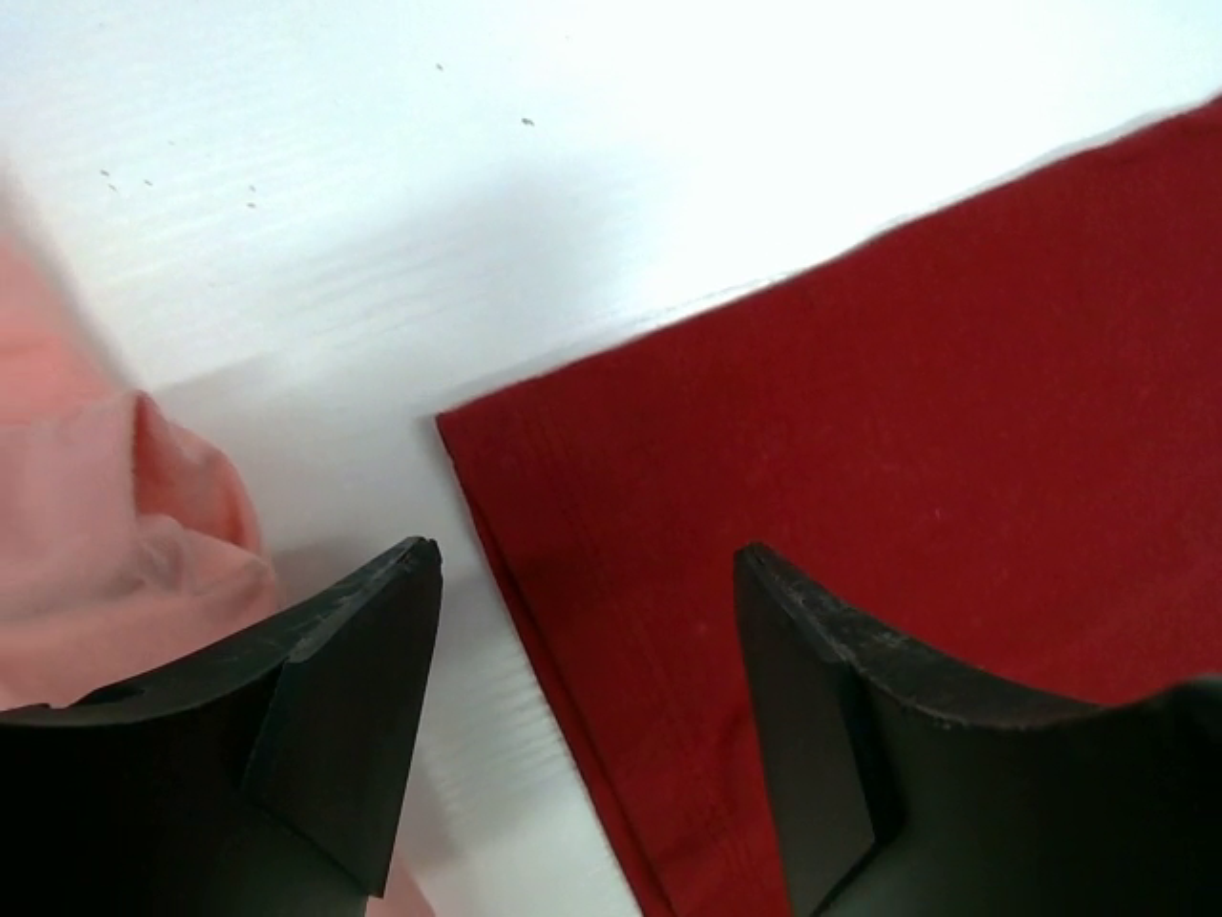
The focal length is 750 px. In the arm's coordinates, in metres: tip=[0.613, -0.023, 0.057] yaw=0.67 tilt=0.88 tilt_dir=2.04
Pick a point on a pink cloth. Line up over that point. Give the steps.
Pink cloth: at (134, 564)
Where the gripper would land: (560, 532)
Error right in the image ≈ -0.071 m
Error up in the image ≈ 0.004 m
Image right, in the arm's axes = (cos(yaw), sin(yaw)) = (cos(0.67), sin(0.67)) = (0.784, 0.621)
Image up, in the arm's axes = (-sin(yaw), cos(yaw)) = (-0.621, 0.784)
Move = error right × image right + error up × image up = -0.071 × (0.784, 0.621) + 0.004 × (-0.621, 0.784) = (-0.058, -0.041) m
Goal = tip + move = (0.613, -0.023) + (-0.058, -0.041) = (0.555, -0.064) m
Distance to move = √((-0.058)² + (-0.041)²) = 0.071 m
Lined up to begin with (within 0.02 m)? 0.071 ≥ 0.02, so no
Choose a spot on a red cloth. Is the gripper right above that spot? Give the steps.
Red cloth: at (965, 419)
Where the gripper would land: (560, 532)
Error right in the image ≈ 0.114 m
Error up in the image ≈ 0.027 m
Image right, in the arm's axes = (cos(yaw), sin(yaw)) = (cos(0.67), sin(0.67)) = (0.784, 0.621)
Image up, in the arm's axes = (-sin(yaw), cos(yaw)) = (-0.621, 0.784)
Move = error right × image right + error up × image up = 0.114 × (0.784, 0.621) + 0.027 × (-0.621, 0.784) = (0.073, 0.092) m
Goal = tip + move = (0.613, -0.023) + (0.073, 0.092) = (0.686, 0.069) m
Distance to move = √(0.073² + 0.092²) = 0.117 m
Lined up (within 0.02 m)? 0.117 ≥ 0.02, so no
